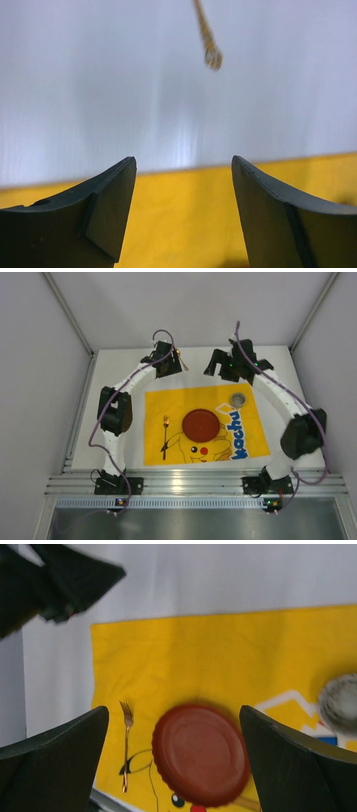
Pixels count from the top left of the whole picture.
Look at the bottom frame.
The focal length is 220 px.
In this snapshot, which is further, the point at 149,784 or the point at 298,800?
the point at 149,784

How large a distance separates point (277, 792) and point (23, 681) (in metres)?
0.814

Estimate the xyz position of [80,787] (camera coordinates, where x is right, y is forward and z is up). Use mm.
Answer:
(-48, 107, -54)

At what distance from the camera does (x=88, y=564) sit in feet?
0.801

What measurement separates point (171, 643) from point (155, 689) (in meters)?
0.092

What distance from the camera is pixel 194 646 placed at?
361 millimetres

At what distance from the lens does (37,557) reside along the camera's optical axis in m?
0.561

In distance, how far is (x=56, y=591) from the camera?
0.235 metres

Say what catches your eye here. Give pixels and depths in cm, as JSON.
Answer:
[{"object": "plate", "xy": [200, 753], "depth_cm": 37.2}]

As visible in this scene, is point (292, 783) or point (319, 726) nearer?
point (292, 783)

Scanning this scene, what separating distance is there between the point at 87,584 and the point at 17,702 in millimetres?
647

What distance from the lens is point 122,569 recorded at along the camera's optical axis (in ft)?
0.910

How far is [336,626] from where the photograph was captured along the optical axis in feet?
0.866

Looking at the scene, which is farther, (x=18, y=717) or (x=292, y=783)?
(x=18, y=717)

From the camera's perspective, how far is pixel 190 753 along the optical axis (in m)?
0.382

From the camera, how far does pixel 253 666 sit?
31.7 cm

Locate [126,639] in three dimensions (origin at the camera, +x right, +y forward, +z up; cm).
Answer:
(-10.1, 43.1, 7.4)

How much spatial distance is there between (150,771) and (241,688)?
24.7 centimetres
